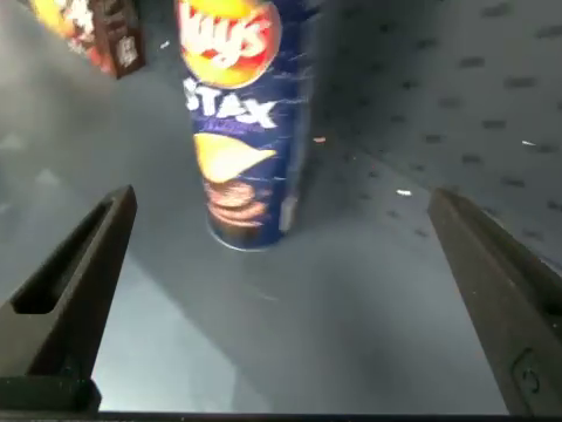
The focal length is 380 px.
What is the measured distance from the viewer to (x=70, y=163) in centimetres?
33.4

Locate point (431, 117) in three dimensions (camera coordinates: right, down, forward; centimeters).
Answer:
(9.6, -6.0, 25.0)

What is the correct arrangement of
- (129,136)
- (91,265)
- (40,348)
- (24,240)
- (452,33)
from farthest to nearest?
1. (129,136)
2. (24,240)
3. (452,33)
4. (91,265)
5. (40,348)

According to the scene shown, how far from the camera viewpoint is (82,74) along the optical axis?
411mm

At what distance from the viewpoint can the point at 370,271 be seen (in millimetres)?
299

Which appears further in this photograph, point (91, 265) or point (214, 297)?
point (214, 297)

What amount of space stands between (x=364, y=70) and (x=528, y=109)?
0.327 ft

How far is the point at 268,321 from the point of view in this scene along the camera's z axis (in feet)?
0.863

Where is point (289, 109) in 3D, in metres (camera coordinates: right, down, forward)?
(0.004, -0.056, 0.212)

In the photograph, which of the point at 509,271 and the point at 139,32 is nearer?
the point at 509,271

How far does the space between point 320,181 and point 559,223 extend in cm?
17.4

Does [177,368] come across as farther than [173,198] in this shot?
No

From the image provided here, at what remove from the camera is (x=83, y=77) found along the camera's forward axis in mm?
408

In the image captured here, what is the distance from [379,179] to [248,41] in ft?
0.542

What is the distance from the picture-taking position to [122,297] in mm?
262

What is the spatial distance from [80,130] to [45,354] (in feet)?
1.138

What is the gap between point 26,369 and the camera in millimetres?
61

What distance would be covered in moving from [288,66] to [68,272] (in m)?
0.147

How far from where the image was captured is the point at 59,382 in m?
0.059

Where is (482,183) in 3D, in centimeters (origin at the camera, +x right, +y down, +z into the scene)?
(12.8, -1.8, 25.1)

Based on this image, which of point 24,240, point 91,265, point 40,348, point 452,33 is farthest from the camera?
point 24,240

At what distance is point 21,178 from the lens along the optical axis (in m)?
0.316

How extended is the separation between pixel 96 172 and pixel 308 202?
18.9 centimetres
